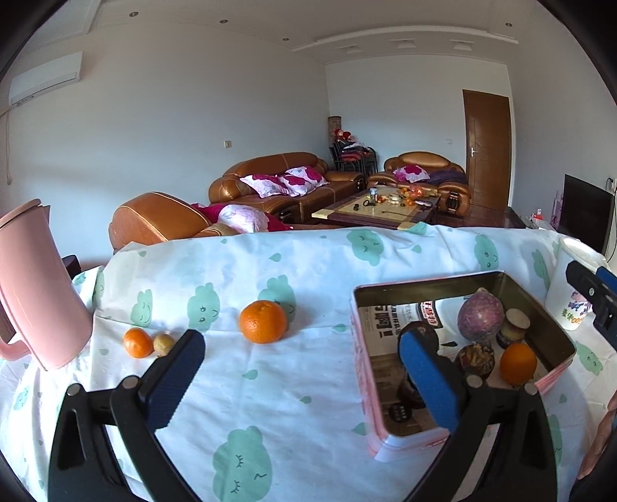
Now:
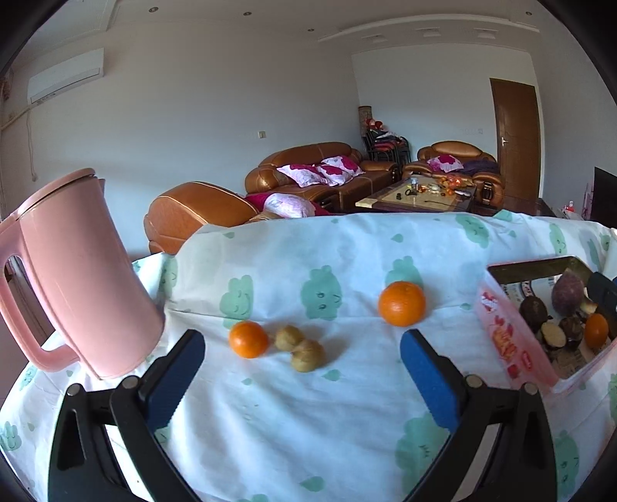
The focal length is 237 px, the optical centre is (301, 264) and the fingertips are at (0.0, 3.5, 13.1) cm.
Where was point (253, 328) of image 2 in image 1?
[140, 334]
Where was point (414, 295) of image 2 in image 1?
[267, 315]
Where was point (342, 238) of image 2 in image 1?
[227, 257]
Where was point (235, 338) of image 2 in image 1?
[125, 340]
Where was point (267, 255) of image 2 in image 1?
[166, 272]
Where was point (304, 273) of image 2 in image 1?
[191, 290]
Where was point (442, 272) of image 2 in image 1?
[320, 291]
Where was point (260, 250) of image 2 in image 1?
[162, 267]
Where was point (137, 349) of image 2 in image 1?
[71, 347]
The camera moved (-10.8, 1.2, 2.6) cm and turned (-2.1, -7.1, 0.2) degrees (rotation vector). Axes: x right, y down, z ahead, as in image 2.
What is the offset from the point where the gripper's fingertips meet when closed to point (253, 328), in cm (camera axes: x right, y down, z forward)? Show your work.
In image 1: (140, 334)
Lens distortion: too large to triangulate
Depth ≈ 20.1 cm
Right of the camera ≈ -4.2 cm
Down from the camera ≈ 5.7 cm
From the fingertips = (right, down, depth) - fingertips = (-4.2, 5.7, 20.1) - (0.0, 3.5, 13.1) = (-4.2, 2.2, 7.0) cm
Between the fingers? no
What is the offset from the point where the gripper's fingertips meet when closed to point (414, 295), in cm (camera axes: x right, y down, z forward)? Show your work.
In image 1: (267, 315)
Lens distortion: too large to triangulate
Depth ≈ 19.7 cm
Right of the camera ≈ 10.3 cm
Down from the camera ≈ 2.9 cm
From the fingertips = (right, down, depth) - fingertips = (10.3, 2.9, 19.7) - (0.0, 3.5, 13.1) = (10.3, -0.6, 6.6) cm
Between the fingers? no
